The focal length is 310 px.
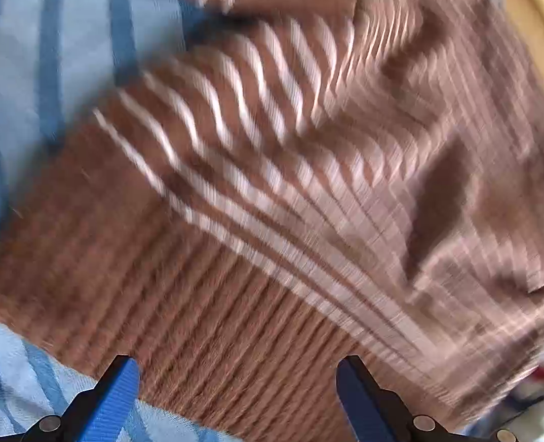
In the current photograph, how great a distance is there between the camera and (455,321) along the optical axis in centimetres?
16.7

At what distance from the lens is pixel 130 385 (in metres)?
0.09

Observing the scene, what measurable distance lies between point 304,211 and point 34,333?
0.426 ft

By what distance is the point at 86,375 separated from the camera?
10.5 cm

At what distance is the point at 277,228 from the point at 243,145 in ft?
0.12

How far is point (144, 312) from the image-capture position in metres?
0.12

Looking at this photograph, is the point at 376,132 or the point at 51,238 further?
the point at 376,132

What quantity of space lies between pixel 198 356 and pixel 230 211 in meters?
0.06

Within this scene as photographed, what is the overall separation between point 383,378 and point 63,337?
165 mm

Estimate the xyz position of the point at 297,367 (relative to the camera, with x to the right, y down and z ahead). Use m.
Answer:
(0.013, 0.068, 0.136)

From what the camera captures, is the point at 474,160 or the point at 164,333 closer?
the point at 164,333

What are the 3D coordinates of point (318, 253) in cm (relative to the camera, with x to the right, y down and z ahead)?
(2.1, 1.4, 13.9)

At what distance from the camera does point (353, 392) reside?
0.09 meters

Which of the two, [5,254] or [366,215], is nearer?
[5,254]

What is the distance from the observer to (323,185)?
0.14m

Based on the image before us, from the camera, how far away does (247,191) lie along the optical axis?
12.7cm

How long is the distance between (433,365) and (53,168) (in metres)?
0.23

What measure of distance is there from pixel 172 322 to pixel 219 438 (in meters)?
0.07

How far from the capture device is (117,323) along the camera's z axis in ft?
0.36

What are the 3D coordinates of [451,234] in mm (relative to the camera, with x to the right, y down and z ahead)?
(104, 4, 159)

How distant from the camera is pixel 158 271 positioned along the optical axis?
0.12m
